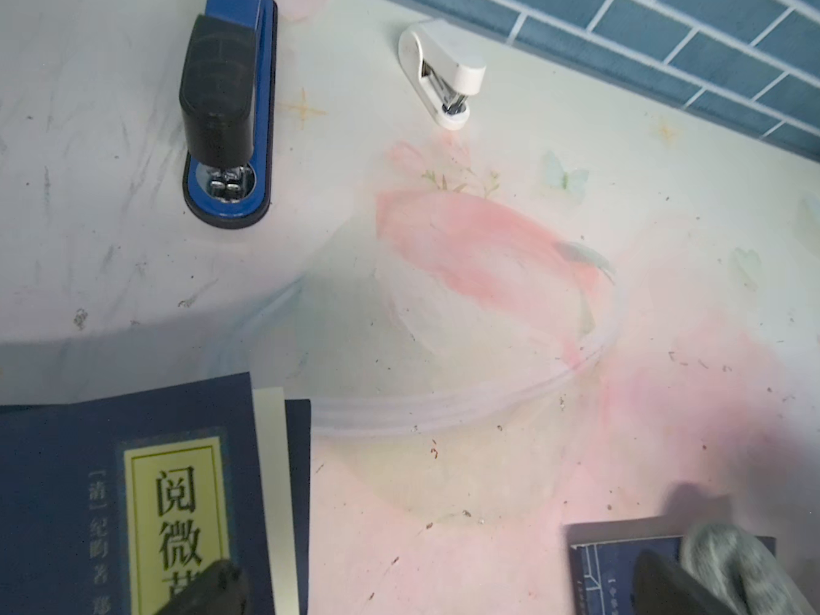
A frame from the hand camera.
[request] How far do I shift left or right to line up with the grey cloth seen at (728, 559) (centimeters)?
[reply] Just about 17.0 cm to the right.
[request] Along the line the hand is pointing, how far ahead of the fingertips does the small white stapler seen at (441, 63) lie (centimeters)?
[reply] 24.2 cm along the approach axis.
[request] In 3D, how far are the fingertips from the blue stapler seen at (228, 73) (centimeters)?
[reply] Distance is 19.7 cm.
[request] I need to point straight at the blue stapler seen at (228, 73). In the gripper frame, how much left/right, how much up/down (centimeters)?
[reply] It's 9.1 cm to the left and 9.9 cm up in the gripper's frame.
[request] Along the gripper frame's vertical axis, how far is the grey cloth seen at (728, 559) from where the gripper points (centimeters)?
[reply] The up/down move of the end effector in its own frame that lines it up with the grey cloth seen at (728, 559) is 13.4 cm down.
